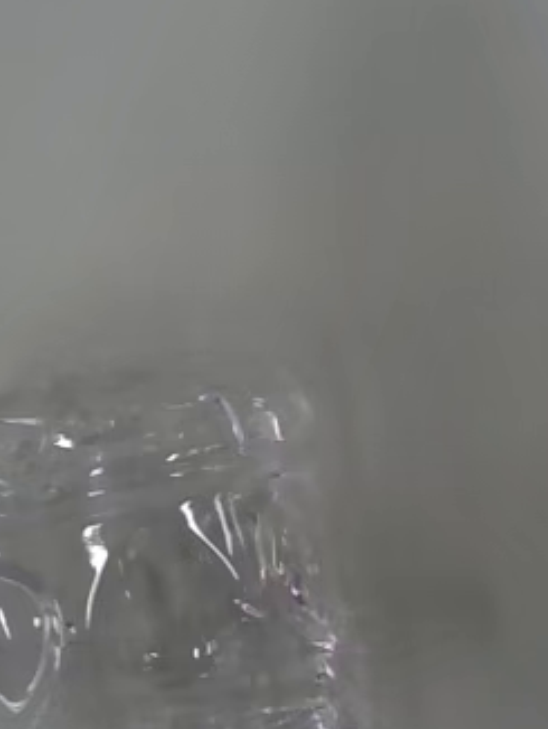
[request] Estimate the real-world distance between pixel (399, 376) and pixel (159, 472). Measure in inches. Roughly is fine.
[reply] Close to 2in.
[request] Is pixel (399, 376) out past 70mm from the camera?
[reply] yes
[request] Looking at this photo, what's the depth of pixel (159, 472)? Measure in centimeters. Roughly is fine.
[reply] I'd estimate 17cm.
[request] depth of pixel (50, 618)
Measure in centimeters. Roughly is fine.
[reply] Somewhere near 17cm.
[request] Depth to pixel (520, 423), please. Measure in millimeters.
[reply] The depth is 161mm.
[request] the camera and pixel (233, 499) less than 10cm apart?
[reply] no
